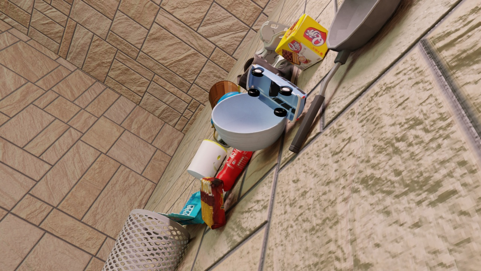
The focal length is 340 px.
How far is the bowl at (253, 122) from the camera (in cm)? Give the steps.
Edge pixels: (218, 103), (272, 144)
Real span ≈ 13.5 cm
Span in pixels = √((272 − 218)² + (144 − 103)²) = 68 px
Depth = focal length × real span / span in pixels = 340 × 13.5 / 68 = 67.5 cm
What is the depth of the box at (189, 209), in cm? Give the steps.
Edge pixels: (157, 213), (201, 213)
Real span ≈ 11.1 cm
Span in pixels = 201 − 157 = 44 px
Depth = focal length × real span / span in pixels = 340 × 11.1 / 44 = 85.8 cm
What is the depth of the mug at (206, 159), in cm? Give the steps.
Edge pixels: (217, 142), (197, 178)
Real span ≈ 12.2 cm
Span in pixels = √((217 − 197)² + (178 − 142)²) = 41 px
Depth = focal length × real span / span in pixels = 340 × 12.2 / 41 = 101.2 cm
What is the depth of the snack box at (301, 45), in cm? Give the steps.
Edge pixels: (319, 23), (291, 63)
Real span ≈ 10.6 cm
Span in pixels = √((319 − 291)² + (63 − 23)²) = 49 px
Depth = focal length × real span / span in pixels = 340 × 10.6 / 49 = 73.6 cm
